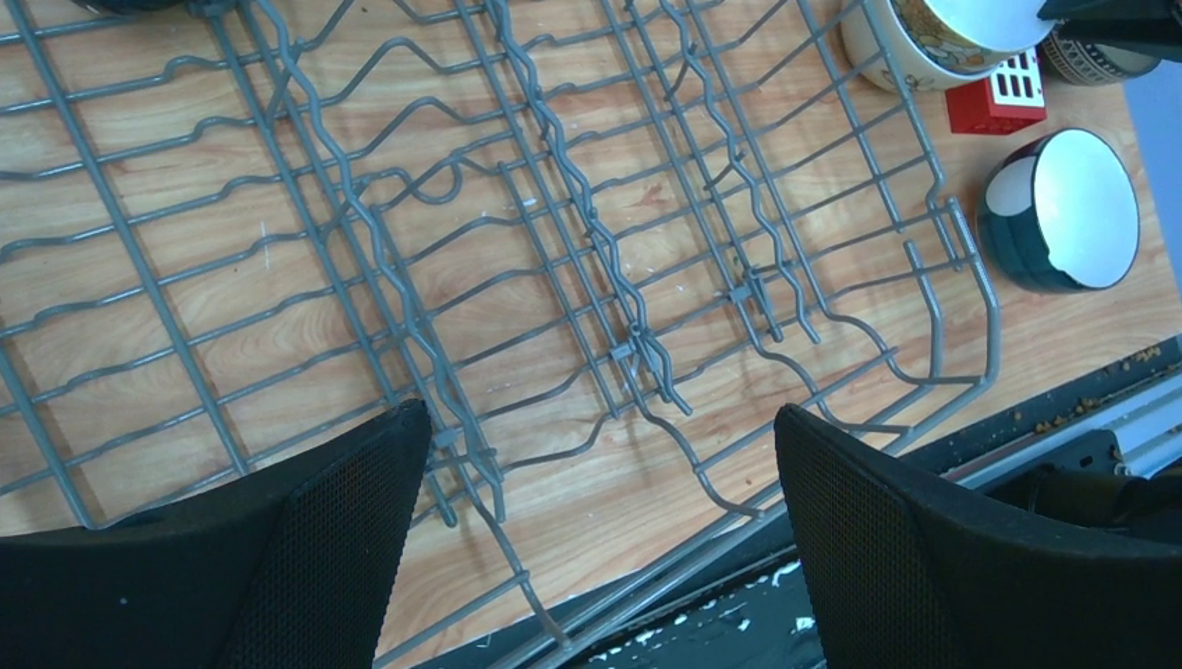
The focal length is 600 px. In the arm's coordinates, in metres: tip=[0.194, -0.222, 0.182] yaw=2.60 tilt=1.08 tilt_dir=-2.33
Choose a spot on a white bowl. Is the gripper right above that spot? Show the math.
White bowl: pixel (924, 77)
Where the gripper would land: (476, 426)
Gap right in the picture ≈ 0.261 m
Gap up in the picture ≈ 0.224 m
Picture right, in the arm's axes = (cos(yaw), sin(yaw)) = (cos(2.60), sin(2.60)) = (-0.857, 0.516)
Picture up, in the arm's axes = (-sin(yaw), cos(yaw)) = (-0.516, -0.857)
Move = gap right * picture right + gap up * picture up = 0.261 * (-0.857, 0.516) + 0.224 * (-0.516, -0.857) = (-0.339, -0.057) m
Target = tip + move = (0.194, -0.222) + (-0.339, -0.057) = (-0.145, -0.279) m
Length of the move = sqrt((-0.339)^2 + (-0.057)^2) = 0.344 m
Lined up (within 0.02 m)? 0.344 >= 0.02, so no
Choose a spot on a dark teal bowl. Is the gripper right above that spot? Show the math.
Dark teal bowl: pixel (1057, 209)
Where the gripper would land: (476, 426)
Gap right in the picture ≈ 0.364 m
Gap up in the picture ≈ 0.149 m
Picture right, in the arm's axes = (cos(yaw), sin(yaw)) = (cos(2.60), sin(2.60)) = (-0.857, 0.516)
Picture up, in the arm's axes = (-sin(yaw), cos(yaw)) = (-0.516, -0.857)
Move = gap right * picture right + gap up * picture up = 0.364 * (-0.857, 0.516) + 0.149 * (-0.516, -0.857) = (-0.389, 0.060) m
Target = tip + move = (0.194, -0.222) + (-0.389, 0.060) = (-0.195, -0.162) m
Length of the move = sqrt((-0.389)^2 + 0.060^2) = 0.394 m
Lined up (within 0.02 m)? 0.394 >= 0.02, so no
